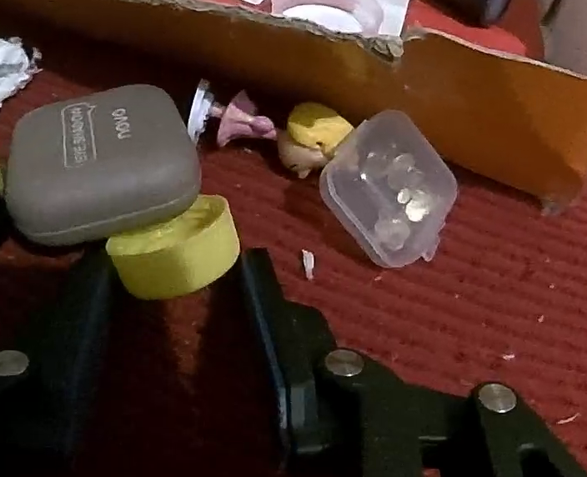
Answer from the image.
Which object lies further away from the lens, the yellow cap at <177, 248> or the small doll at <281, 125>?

The small doll

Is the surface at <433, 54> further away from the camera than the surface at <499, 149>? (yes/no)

No

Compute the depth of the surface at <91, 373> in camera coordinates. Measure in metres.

Around 0.086 m

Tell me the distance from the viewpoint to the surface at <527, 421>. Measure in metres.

Around 0.075 m

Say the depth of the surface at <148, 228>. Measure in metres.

Around 0.116 m

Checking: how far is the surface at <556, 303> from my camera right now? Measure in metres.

Around 0.139 m

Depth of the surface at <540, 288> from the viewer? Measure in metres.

Around 0.140 m

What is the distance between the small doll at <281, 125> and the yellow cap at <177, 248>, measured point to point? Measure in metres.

Around 0.055 m

